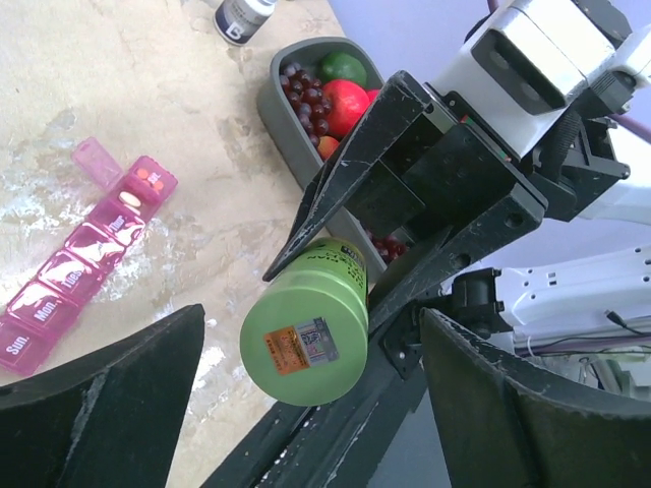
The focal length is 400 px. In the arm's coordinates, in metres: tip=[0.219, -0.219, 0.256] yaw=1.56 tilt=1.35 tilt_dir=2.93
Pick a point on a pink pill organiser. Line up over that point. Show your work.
Pink pill organiser: at (44, 310)
Where the gripper would land: (310, 312)
Offset right in the image ≈ -0.060 m
Offset up in the image ≈ 0.035 m
Image right, in the arm's axes = (cos(yaw), sin(yaw)) = (cos(1.56), sin(1.56)) = (0.011, 1.000)
Image up, in the arm's axes = (-sin(yaw), cos(yaw)) = (-1.000, 0.011)
Move = offset right · image right + offset up · image up = -0.060 · (0.011, 1.000) + 0.035 · (-1.000, 0.011) = (-0.036, -0.060) m
New position = tip + move = (0.219, -0.219) + (-0.036, -0.060) = (0.183, -0.279) m
Distance to move = √((-0.036)² + (-0.060)²) = 0.070 m
Already lined up (within 0.02 m)? 0.070 ≥ 0.02, so no
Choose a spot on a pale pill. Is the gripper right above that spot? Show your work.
Pale pill: at (127, 198)
Where the gripper would land: (310, 312)
Offset right in the image ≈ -0.024 m
Offset up in the image ≈ 0.148 m
Image right, in the arm's axes = (cos(yaw), sin(yaw)) = (cos(1.56), sin(1.56)) = (0.011, 1.000)
Image up, in the arm's axes = (-sin(yaw), cos(yaw)) = (-1.000, 0.011)
Move = offset right · image right + offset up · image up = -0.024 · (0.011, 1.000) + 0.148 · (-1.000, 0.011) = (-0.148, -0.022) m
New position = tip + move = (0.219, -0.219) + (-0.148, -0.022) = (0.071, -0.241) m
Distance to move = √((-0.148)² + (-0.022)²) = 0.150 m
Lined up (within 0.02 m)? 0.150 ≥ 0.02, so no
